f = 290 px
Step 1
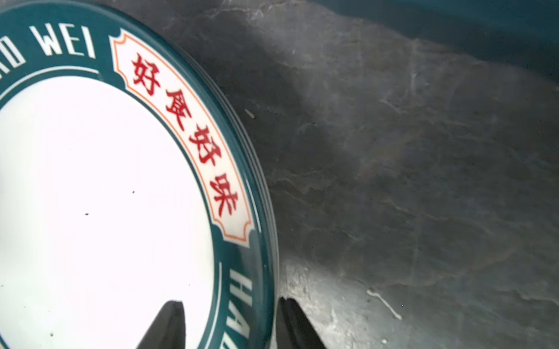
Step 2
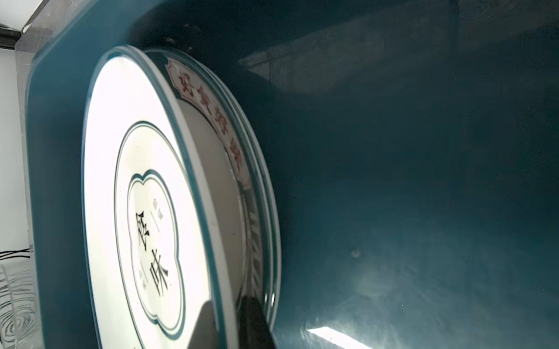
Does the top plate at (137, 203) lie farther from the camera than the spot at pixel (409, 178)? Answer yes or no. yes
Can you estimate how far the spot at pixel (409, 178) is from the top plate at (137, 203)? roughly 0.146m
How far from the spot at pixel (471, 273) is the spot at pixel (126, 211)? roughly 0.179m
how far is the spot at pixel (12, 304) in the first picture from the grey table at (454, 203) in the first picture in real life roughly 0.214m
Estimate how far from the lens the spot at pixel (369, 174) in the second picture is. roughly 0.135m
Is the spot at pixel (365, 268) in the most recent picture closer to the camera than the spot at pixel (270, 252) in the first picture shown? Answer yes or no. no
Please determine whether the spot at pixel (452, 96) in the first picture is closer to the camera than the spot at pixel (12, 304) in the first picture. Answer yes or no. yes
